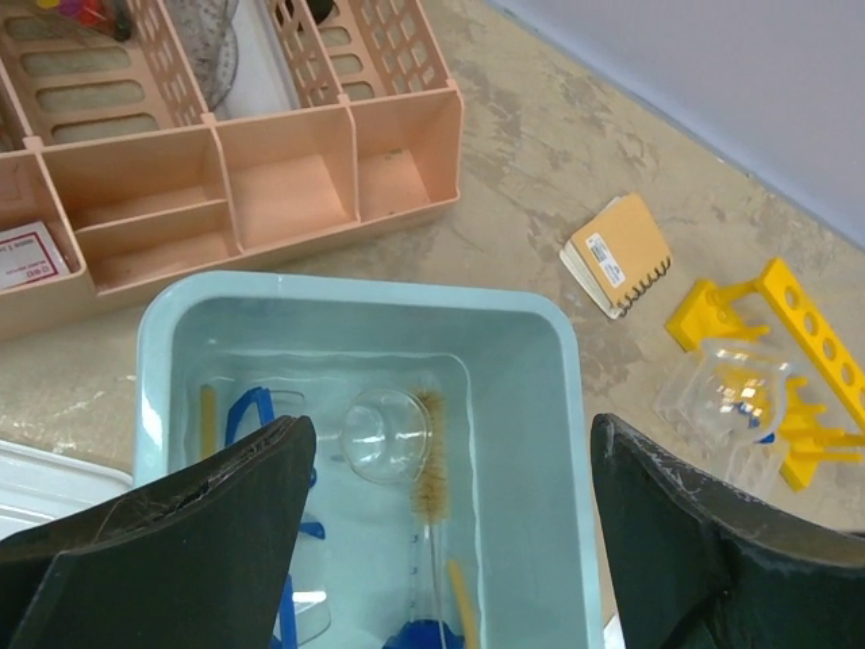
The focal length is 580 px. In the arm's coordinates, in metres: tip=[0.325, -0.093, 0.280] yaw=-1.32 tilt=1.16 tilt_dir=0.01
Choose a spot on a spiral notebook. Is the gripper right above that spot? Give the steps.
Spiral notebook: pixel (616, 253)
Spot straight below the gripper: (271, 464)
Gap right in the picture ≈ 0.284 m
Gap up in the picture ≈ 0.195 m
Picture right, in the arm's axes = (cos(yaw), sin(yaw)) = (cos(-1.32), sin(-1.32)) = (0.248, -0.969)
Picture up, in the arm's axes = (-sin(yaw), cos(yaw)) = (0.969, 0.248)
Move = gap right × picture right + gap up × picture up = 0.284 × (0.248, -0.969) + 0.195 × (0.969, 0.248) = (0.259, -0.227) m
Goal = tip + move = (0.325, -0.093) + (0.259, -0.227) = (0.584, -0.320) m
Length of the move = √(0.259² + (-0.227)²) = 0.344 m
Lined up (within 0.02 m)? 0.344 ≥ 0.02, so no
